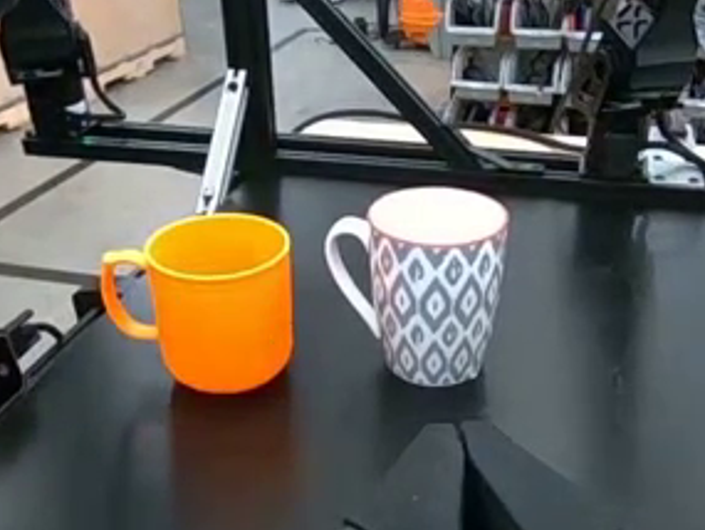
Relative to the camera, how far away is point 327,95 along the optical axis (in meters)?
3.240

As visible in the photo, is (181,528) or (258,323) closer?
(181,528)

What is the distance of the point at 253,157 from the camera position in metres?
0.815

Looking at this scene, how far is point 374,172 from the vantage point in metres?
0.796

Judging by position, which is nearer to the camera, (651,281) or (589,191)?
(651,281)

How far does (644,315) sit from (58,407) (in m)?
0.401

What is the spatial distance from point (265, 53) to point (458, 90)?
60.02 inches

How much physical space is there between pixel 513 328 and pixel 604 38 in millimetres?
305

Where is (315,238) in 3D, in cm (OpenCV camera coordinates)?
(-3.1, -2.1, 68.6)

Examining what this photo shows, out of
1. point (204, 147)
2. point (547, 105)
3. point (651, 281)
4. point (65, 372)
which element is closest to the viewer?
point (65, 372)

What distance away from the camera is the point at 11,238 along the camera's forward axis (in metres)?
2.659

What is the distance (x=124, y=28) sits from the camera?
3.745 m

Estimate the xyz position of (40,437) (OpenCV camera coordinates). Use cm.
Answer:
(-18.3, 10.2, 46.4)

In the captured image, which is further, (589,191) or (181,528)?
(589,191)

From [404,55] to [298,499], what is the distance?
3.345 meters

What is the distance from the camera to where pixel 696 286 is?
0.593 meters

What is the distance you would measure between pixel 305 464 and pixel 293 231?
0.995ft

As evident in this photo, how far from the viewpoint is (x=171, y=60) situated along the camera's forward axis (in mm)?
4092

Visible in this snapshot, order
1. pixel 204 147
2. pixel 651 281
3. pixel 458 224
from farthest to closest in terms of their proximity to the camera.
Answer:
pixel 204 147, pixel 651 281, pixel 458 224

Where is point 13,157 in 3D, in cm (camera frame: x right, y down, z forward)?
(-142.2, -44.7, 339.0)

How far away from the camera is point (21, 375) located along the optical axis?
1.628 ft

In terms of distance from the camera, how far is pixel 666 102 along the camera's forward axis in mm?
707

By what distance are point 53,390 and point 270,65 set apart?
15.87 inches
